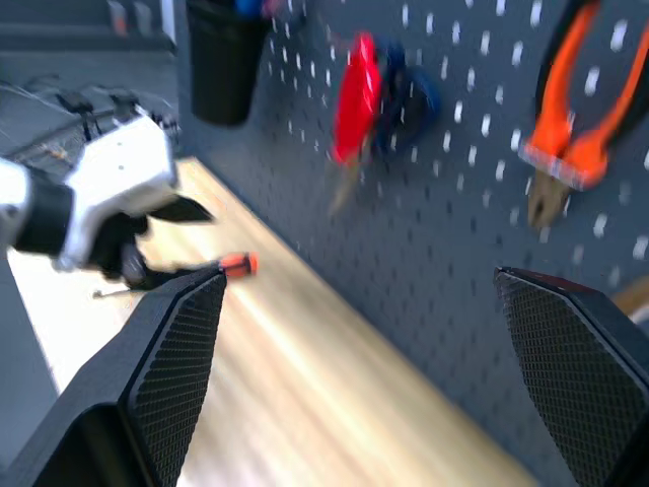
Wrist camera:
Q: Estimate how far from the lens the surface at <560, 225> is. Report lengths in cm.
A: About 25.0 cm from the camera.
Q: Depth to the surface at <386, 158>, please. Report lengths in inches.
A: About 13.4 in from the camera.
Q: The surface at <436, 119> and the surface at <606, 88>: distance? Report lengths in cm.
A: That's roughly 10.5 cm.
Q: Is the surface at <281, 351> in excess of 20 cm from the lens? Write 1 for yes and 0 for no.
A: 1
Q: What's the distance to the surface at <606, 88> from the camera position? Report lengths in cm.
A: I'd estimate 21.3 cm.
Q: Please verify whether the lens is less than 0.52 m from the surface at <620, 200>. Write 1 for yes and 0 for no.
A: 1
